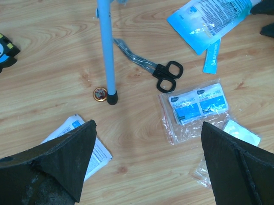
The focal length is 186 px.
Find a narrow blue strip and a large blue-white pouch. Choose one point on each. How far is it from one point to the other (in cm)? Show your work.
Narrow blue strip: at (212, 56), depth ≈ 34.6 cm
Large blue-white pouch: at (208, 19), depth ≈ 34.6 cm
Gap in the image plane ≈ 7.0 cm
Depth gap = 34.6 - 34.6 = 0.0 cm
Straight-line distance = sqrt(gap in the image plane^2 + depth gap^2) = sqrt(7.0^2 + 0.0^2) = 7.0 cm
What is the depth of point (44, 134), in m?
0.312
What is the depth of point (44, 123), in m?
0.314
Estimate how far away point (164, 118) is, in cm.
32.9
